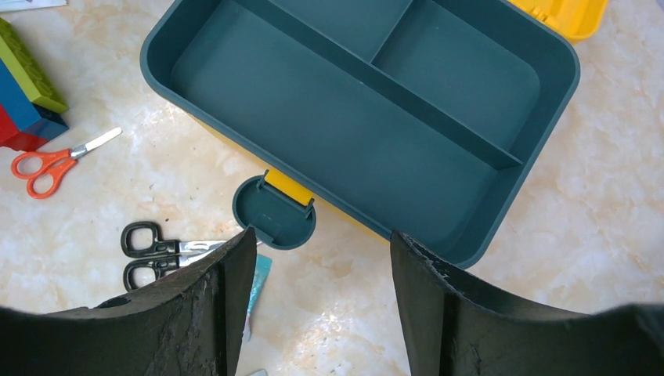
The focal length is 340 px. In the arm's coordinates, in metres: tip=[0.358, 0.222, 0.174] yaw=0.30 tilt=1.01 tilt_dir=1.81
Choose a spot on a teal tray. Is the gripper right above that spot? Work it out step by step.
Teal tray: at (395, 98)
Going straight down, the gripper lands at: (317, 236)
Gap right in the image ≈ 0.047 m
Gap up in the image ≈ 0.083 m
Image right, in the arm's axes = (cos(yaw), sin(yaw)) = (cos(0.30), sin(0.30)) = (0.955, 0.296)
Image up, in the arm's axes = (-sin(yaw), cos(yaw)) = (-0.296, 0.955)
Move = gap right × image right + gap up × image up = 0.047 × (0.955, 0.296) + 0.083 × (-0.296, 0.955) = (0.020, 0.093) m
Target = tip + move = (0.358, 0.222) + (0.020, 0.093) = (0.378, 0.315) m
Length of the move = √(0.020² + 0.093²) = 0.095 m
Lined up (within 0.02 m)? 0.095 ≥ 0.02, so no
